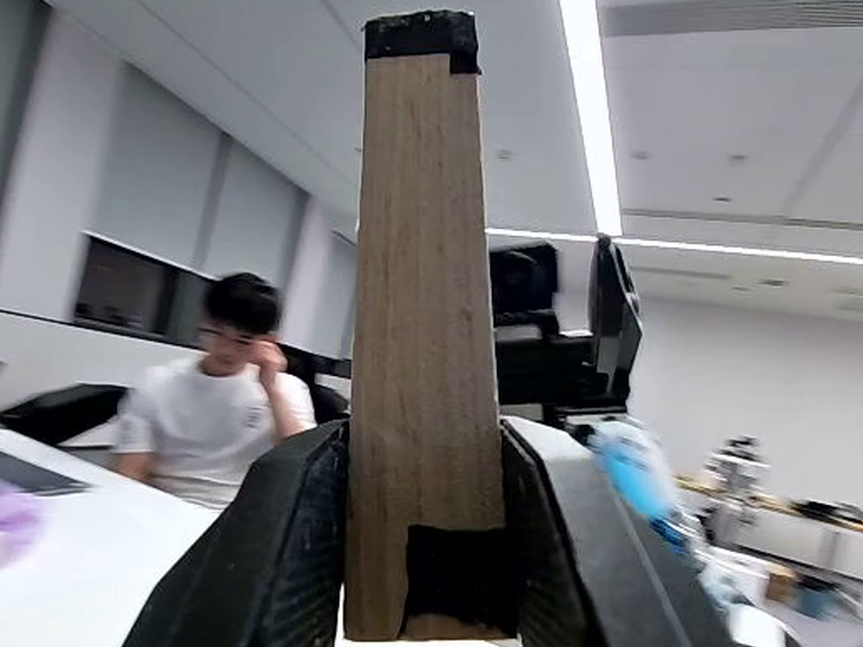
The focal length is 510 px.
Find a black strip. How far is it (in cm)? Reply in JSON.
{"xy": [434, 30], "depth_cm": 12.1}
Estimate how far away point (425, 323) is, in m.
0.101
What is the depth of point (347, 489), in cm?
9.0
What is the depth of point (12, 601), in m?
0.565
